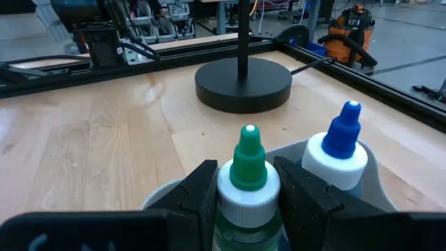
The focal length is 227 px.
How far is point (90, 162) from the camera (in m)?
0.242
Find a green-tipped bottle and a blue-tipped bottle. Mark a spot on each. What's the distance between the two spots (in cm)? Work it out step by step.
Green-tipped bottle: at (248, 183), depth ≈ 8.2 cm
Blue-tipped bottle: at (336, 155), depth ≈ 9.9 cm
Difference in the image plane ≈ 4.2 cm
Depth difference = 9.9 - 8.2 = 1.7 cm
Straight-line distance = √(difference in the image plane² + depth difference²) = √(4.2² + 1.7²) = 4.5 cm
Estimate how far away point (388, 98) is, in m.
0.322
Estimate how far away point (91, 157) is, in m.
0.248
